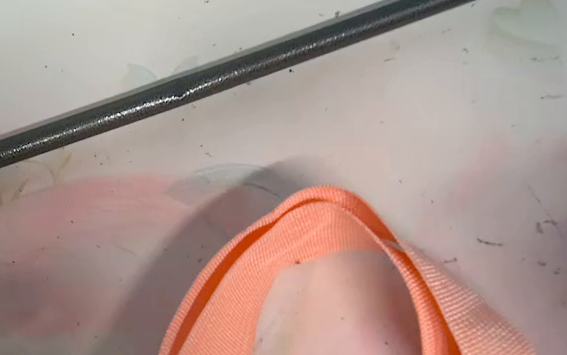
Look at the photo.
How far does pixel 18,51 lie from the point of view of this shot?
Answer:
25.3 centimeters
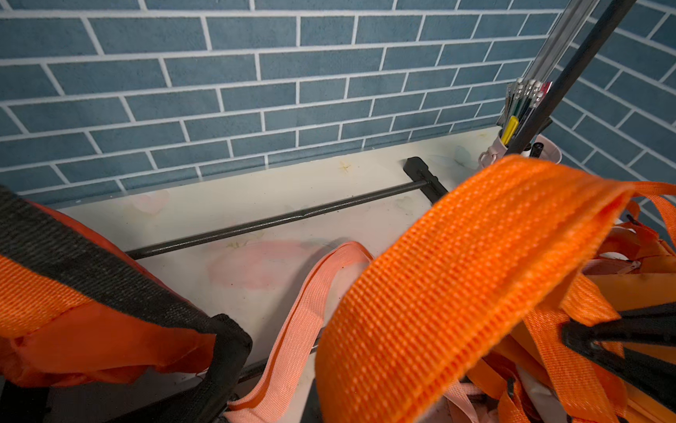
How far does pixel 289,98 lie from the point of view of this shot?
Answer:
44.7 centimeters
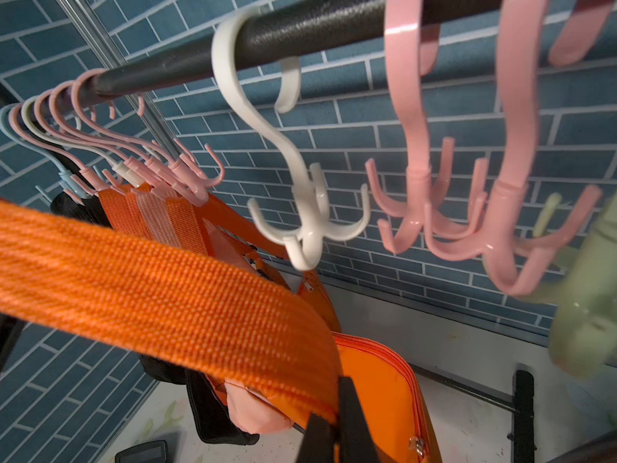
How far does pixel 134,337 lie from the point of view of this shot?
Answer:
6.7 centimeters
